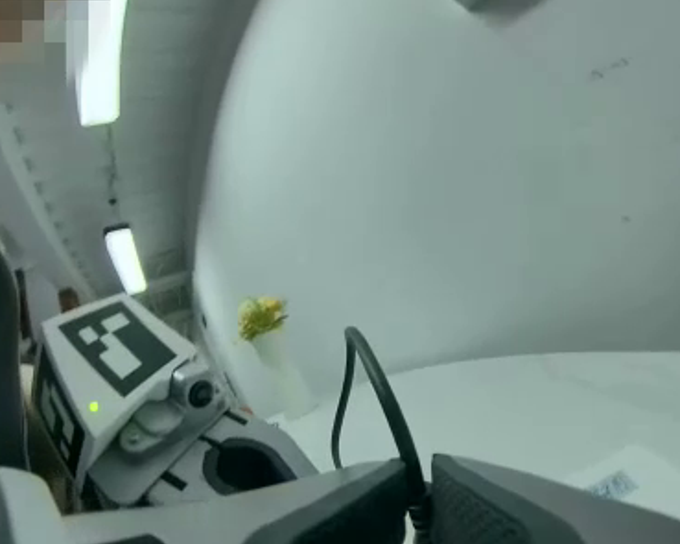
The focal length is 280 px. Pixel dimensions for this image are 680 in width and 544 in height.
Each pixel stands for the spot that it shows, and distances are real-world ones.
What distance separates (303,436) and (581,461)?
0.535 m

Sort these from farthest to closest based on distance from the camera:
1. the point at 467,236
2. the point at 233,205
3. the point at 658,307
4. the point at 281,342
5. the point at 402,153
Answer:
the point at 233,205
the point at 281,342
the point at 402,153
the point at 467,236
the point at 658,307

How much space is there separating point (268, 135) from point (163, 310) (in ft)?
14.219

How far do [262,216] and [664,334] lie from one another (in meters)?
1.286

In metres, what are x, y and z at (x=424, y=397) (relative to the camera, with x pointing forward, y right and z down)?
(0.414, 0.135, 0.208)

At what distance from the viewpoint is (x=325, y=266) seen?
2.890ft

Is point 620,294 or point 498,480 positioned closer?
point 498,480

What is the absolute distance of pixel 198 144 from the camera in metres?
1.964

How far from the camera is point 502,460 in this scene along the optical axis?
0.164 m

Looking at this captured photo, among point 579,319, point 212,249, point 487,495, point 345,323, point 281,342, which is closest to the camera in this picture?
point 487,495

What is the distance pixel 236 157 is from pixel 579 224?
54.99 inches

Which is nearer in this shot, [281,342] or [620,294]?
[620,294]

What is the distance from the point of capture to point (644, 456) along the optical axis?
3.03 inches

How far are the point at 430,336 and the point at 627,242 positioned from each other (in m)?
0.431

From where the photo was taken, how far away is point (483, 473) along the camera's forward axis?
0.233ft

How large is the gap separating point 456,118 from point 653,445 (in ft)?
1.713

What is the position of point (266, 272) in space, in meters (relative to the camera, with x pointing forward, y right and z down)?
(1.311, -0.337, -0.004)

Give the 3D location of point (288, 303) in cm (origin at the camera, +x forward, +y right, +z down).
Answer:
(118.5, -21.7, 12.7)

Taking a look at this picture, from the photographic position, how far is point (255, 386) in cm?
225.7

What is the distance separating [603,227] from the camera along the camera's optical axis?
10.81 inches

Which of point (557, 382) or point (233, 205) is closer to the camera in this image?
point (557, 382)

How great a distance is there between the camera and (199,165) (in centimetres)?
198.4

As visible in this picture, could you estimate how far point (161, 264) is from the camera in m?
3.488
